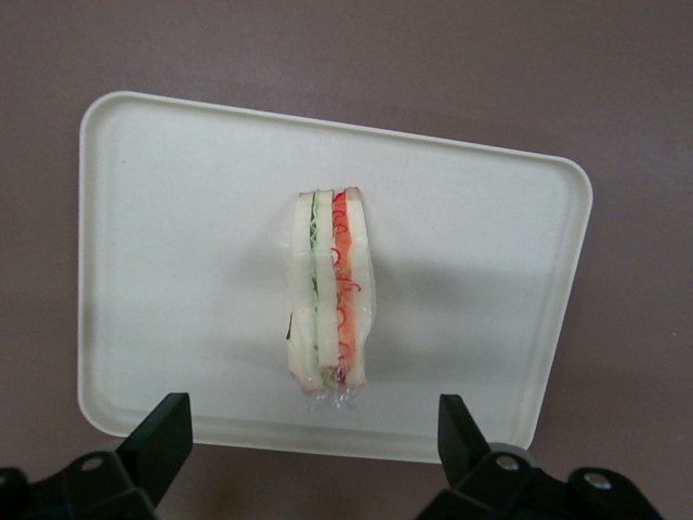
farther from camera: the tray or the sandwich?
the tray
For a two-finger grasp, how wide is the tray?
approx. 26.9 centimeters
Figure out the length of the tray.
approx. 38.0 centimeters
